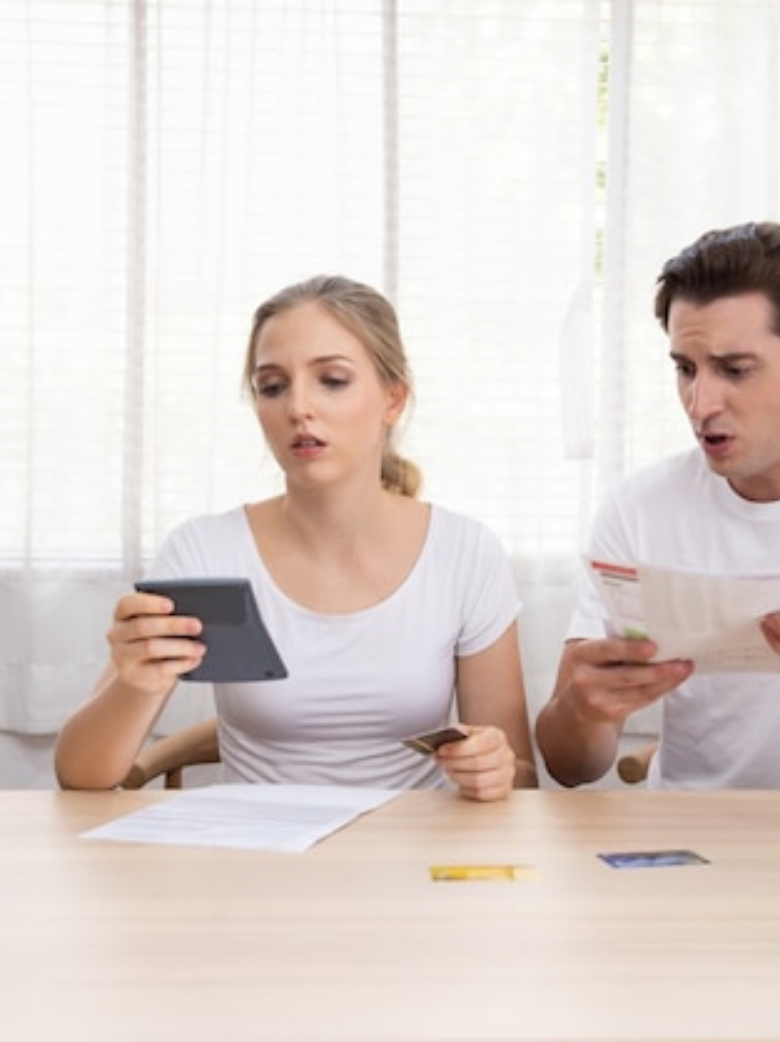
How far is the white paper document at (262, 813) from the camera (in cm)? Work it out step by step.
Edges: (84, 837), (401, 791)
Real span ≈ 37.5 cm
Apparent span = √((401 - 84)² + (837 - 791)²) = 320 px
Focal length ≈ 1290 px
Distance = focal length · real span / apparent span = 1290 · 37.5 / 320 = 151.2 cm
